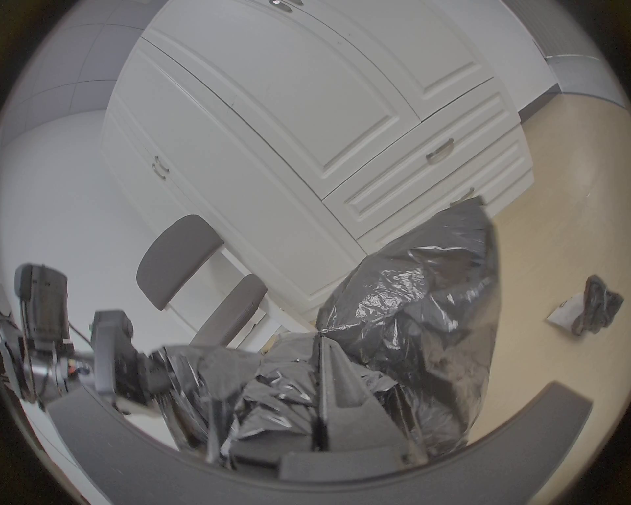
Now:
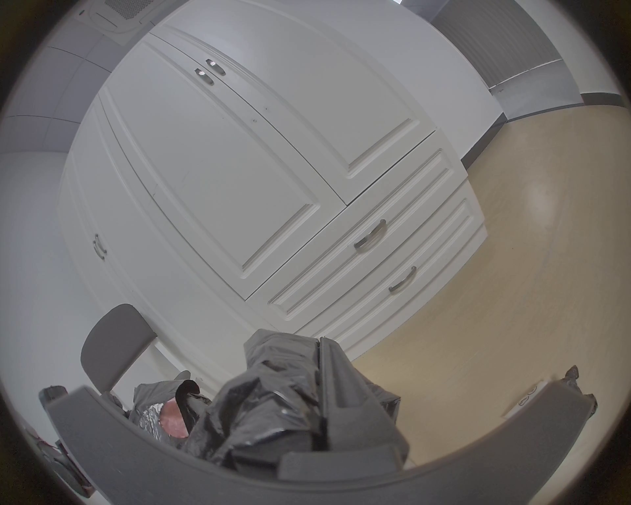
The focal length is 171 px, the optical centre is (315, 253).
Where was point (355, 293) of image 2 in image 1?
[421, 201]
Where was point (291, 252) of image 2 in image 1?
[371, 156]
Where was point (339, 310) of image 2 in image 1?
[406, 216]
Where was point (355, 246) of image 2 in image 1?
[427, 156]
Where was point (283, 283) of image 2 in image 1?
[361, 184]
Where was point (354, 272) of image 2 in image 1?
[423, 181]
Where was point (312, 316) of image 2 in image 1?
[381, 219]
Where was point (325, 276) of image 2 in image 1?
[398, 181]
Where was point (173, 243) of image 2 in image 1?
[254, 147]
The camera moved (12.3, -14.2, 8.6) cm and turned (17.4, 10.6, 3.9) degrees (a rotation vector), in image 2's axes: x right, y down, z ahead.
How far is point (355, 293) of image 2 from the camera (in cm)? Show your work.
Match in image 1: (421, 201)
Lens distortion: too large to triangulate
Depth ≈ 49.0 cm
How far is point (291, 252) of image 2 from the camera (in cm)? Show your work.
Match in image 1: (371, 156)
Lens distortion: too large to triangulate
Depth ≈ 45.3 cm
